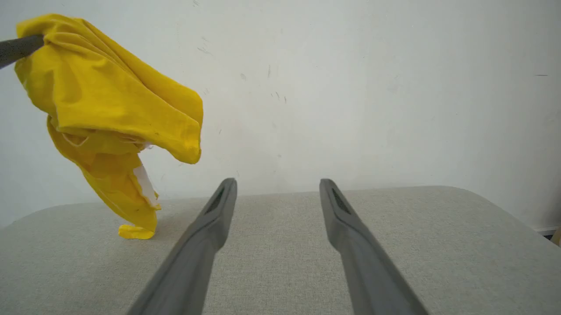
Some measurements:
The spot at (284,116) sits 55.8 cm from the camera.
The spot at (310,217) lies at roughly 38.5 cm from the camera.
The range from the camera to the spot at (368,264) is 6.3 cm.
